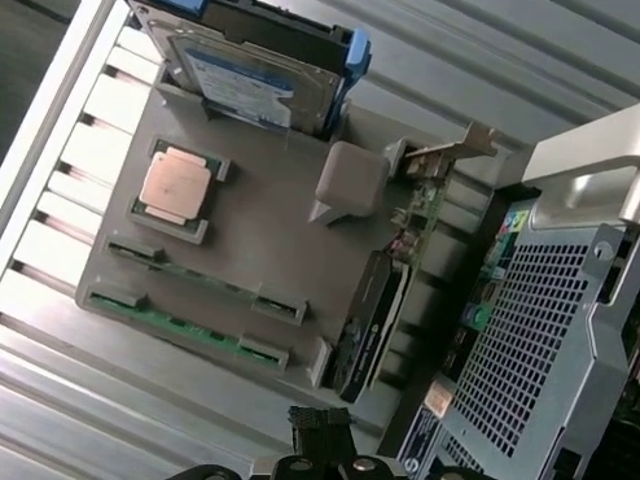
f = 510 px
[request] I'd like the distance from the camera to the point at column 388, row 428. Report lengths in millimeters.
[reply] 367 mm
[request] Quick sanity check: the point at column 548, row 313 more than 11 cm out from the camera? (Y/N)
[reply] Y
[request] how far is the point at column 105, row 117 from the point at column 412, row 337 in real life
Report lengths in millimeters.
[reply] 281 mm
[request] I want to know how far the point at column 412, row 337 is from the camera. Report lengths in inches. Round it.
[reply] 15 in
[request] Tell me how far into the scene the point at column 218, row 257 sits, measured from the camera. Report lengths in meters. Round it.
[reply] 0.37 m
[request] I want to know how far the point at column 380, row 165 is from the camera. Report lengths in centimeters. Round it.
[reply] 24 cm
